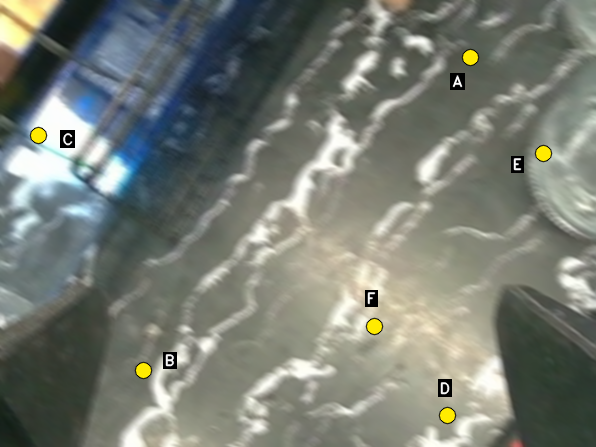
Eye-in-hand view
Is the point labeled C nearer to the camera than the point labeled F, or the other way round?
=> the point labeled C
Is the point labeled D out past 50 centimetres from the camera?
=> no
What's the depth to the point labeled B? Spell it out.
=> forty centimetres
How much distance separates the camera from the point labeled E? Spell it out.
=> forty centimetres
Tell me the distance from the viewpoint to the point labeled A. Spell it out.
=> forty-three centimetres
